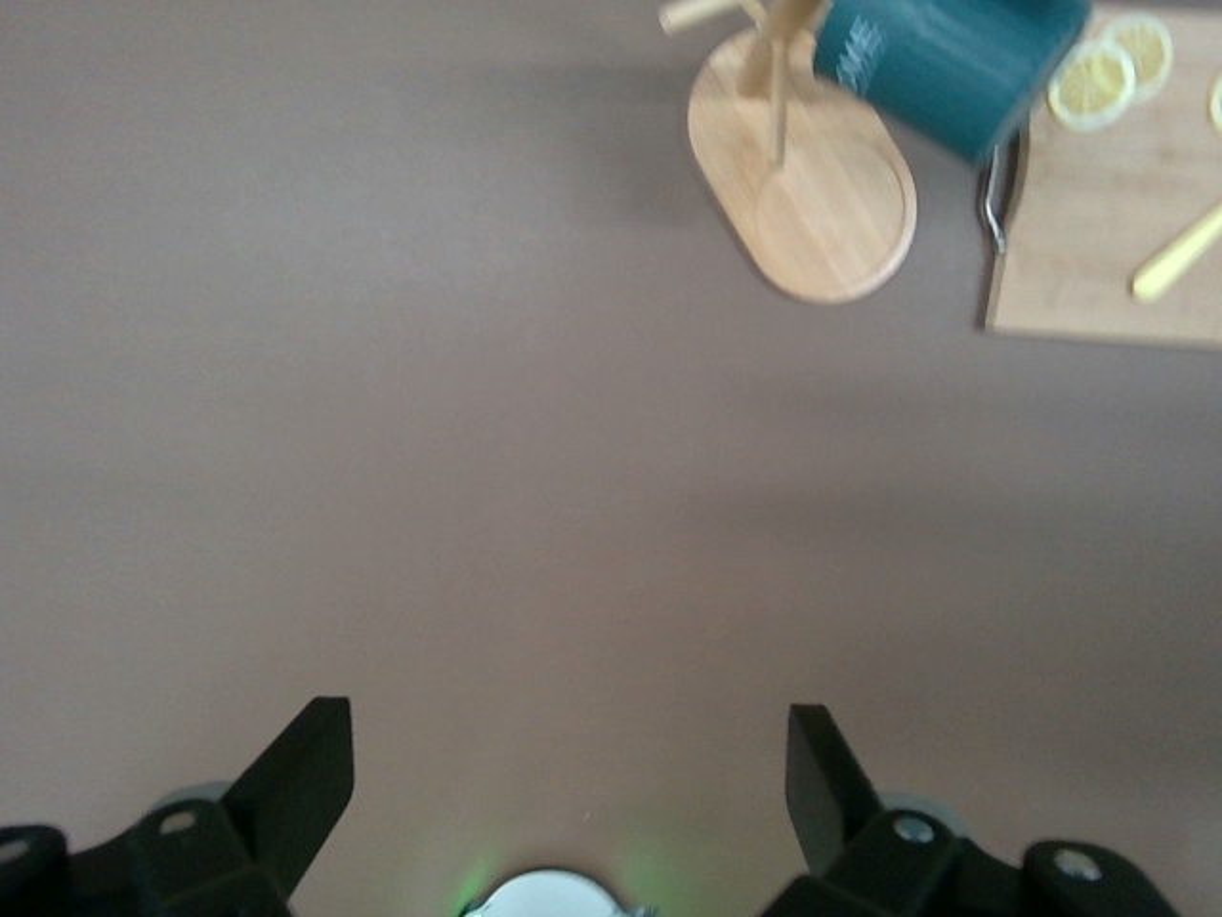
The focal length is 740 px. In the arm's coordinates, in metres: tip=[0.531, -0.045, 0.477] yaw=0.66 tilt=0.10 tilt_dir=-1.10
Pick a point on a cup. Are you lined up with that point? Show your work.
Cup: pixel (946, 67)
Going straight down, the gripper lands at: (615, 435)
Error right in the image ≈ 0.157 m
Error up in the image ≈ 0.204 m
Image right, in the arm's axes = (cos(yaw), sin(yaw)) = (cos(0.66), sin(0.66)) = (0.790, 0.613)
Image up, in the arm's axes = (-sin(yaw), cos(yaw)) = (-0.613, 0.790)
Move = error right × image right + error up × image up = 0.157 × (0.790, 0.613) + 0.204 × (-0.613, 0.790) = (-0.001, 0.257) m
Target = tip + move = (0.531, -0.045) + (-0.001, 0.257) = (0.530, 0.212) m
Length of the move = √((-0.001)² + 0.257²) = 0.257 m
Lined up (within 0.02 m)? 0.257 ≥ 0.02, so no
